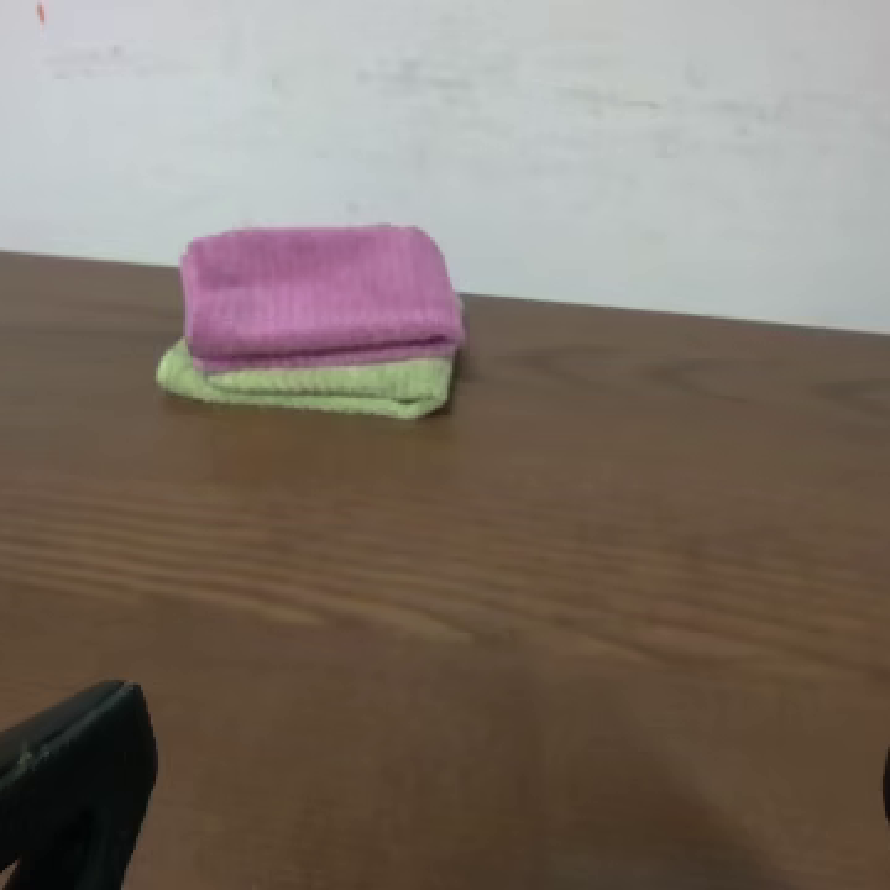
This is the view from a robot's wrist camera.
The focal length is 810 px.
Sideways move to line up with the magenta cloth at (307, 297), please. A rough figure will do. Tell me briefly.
It's 12 centimetres to the left.
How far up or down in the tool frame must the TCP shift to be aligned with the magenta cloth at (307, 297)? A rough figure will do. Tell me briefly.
The gripper should go 6 centimetres down.
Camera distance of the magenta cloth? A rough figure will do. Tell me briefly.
47 centimetres, roughly.
